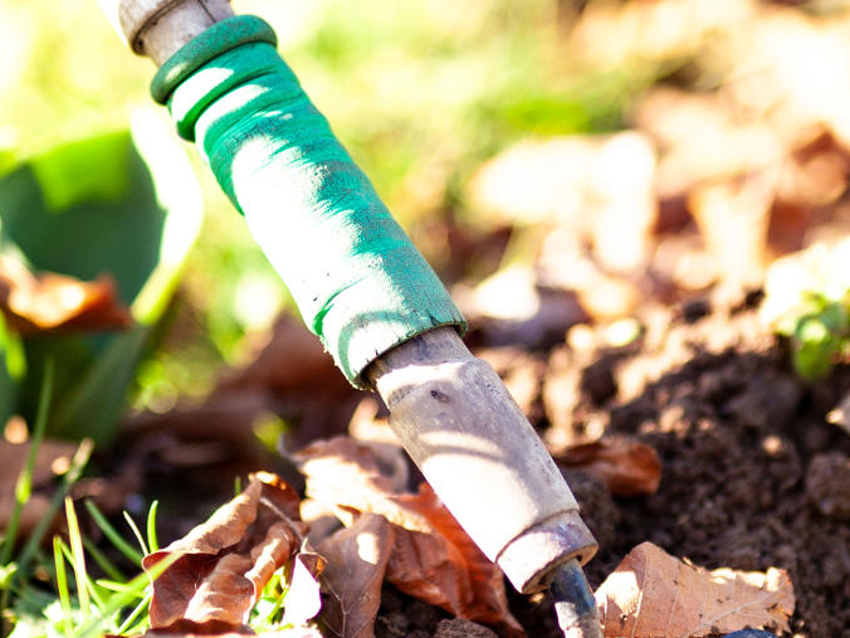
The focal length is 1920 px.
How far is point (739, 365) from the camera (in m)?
0.439
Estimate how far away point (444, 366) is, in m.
0.352
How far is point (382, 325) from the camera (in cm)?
35.0
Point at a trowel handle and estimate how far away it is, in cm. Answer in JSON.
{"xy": [322, 229], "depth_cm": 35.3}
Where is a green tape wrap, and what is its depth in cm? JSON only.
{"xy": [302, 194], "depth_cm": 35.5}
